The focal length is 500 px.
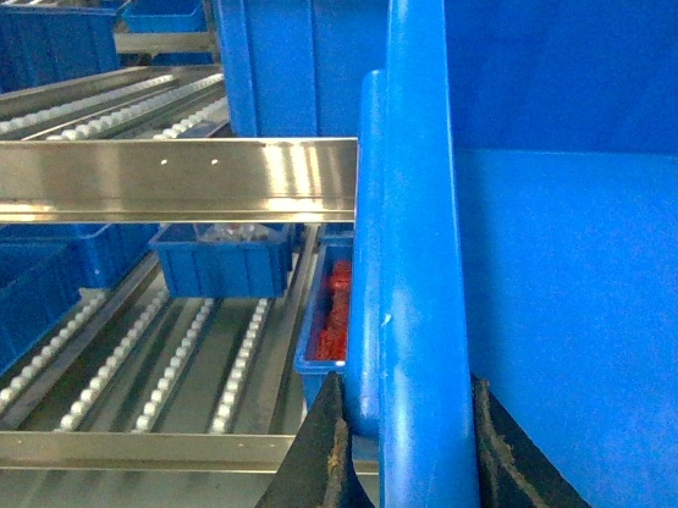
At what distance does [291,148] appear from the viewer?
0.498 meters

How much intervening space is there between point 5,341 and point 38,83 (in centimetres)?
56.0

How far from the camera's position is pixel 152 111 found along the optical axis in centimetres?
96.8

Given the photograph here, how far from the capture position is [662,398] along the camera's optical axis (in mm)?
230

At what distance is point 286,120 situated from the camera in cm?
62.9

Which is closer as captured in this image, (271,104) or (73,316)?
(271,104)

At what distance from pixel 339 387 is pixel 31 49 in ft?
4.198

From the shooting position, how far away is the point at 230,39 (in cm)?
54.1

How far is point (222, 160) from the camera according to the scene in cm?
53.3

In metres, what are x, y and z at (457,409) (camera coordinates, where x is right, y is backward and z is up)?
(0.019, -0.076, -0.024)

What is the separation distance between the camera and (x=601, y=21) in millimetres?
220

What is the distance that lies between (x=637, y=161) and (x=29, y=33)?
1.201 m

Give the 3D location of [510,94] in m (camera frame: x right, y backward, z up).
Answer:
(0.094, -0.272, 0.088)

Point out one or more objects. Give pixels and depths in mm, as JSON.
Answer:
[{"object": "small blue bin", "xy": [221, 258], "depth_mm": 1187}, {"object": "roller shelf", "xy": [155, 175], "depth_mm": 575}, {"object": "large blue box", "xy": [302, 53], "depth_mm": 544}]

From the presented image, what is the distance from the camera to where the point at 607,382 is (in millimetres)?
241

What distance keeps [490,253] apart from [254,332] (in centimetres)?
88.6

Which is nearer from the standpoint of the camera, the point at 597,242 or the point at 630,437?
the point at 630,437
